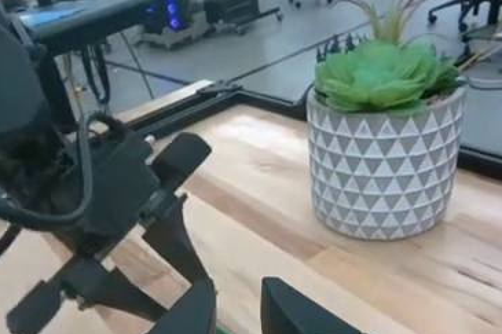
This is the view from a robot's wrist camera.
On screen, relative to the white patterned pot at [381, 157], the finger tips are lower.
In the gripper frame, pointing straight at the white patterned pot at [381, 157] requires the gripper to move down.
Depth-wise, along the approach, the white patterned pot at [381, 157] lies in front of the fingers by 26.6 centimetres.
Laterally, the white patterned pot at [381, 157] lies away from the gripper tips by 14.2 centimetres right.
